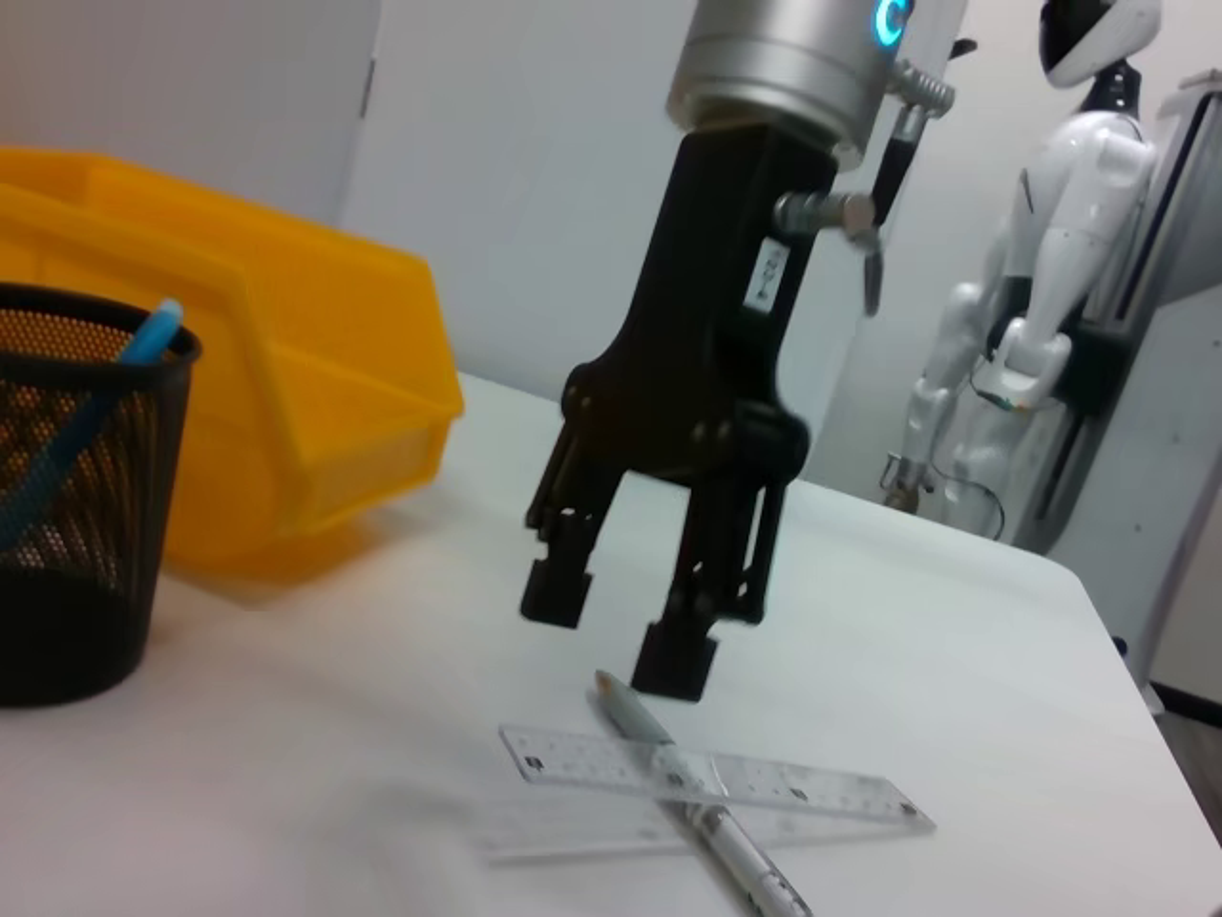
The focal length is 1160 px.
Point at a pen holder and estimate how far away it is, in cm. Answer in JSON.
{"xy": [77, 518], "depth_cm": 32.8}
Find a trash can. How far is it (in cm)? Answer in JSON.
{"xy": [289, 440], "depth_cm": 41.2}
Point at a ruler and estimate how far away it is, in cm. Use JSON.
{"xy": [575, 759], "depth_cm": 35.0}
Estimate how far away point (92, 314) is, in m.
0.373
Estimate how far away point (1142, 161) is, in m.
1.734
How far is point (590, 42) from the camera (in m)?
0.845
